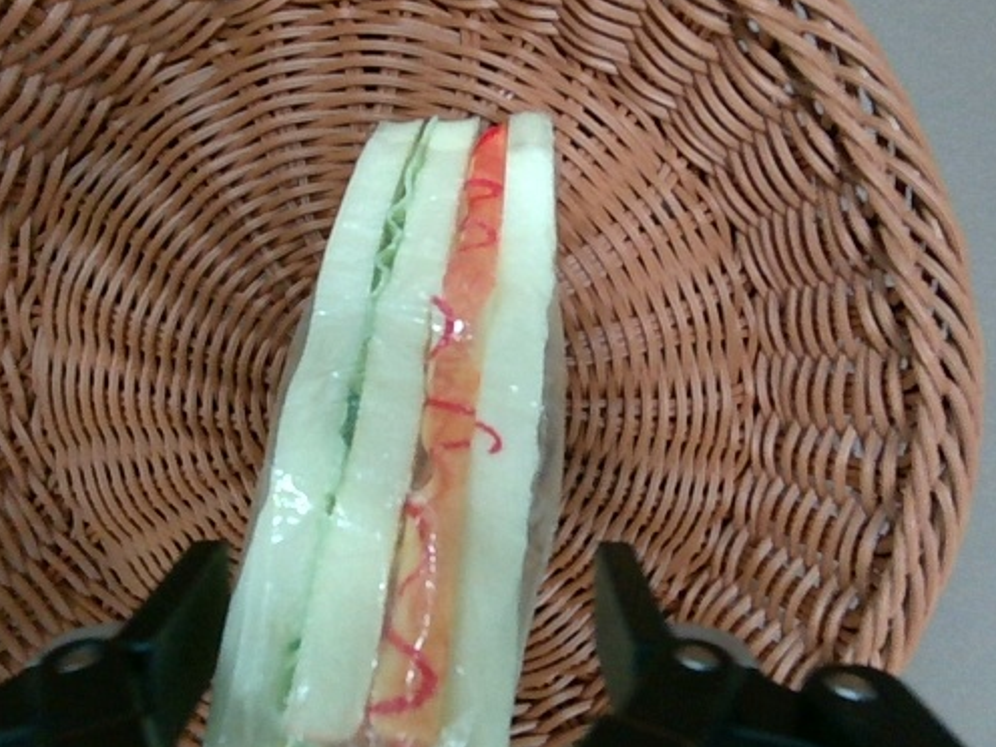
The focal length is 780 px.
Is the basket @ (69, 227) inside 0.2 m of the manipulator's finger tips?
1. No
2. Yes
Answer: 2. Yes
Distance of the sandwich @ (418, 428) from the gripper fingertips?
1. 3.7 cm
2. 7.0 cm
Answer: 1. 3.7 cm
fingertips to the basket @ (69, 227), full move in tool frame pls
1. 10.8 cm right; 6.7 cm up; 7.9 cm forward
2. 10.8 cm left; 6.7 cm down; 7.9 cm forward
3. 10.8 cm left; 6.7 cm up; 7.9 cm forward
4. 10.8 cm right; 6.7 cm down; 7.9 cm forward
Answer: 3. 10.8 cm left; 6.7 cm up; 7.9 cm forward
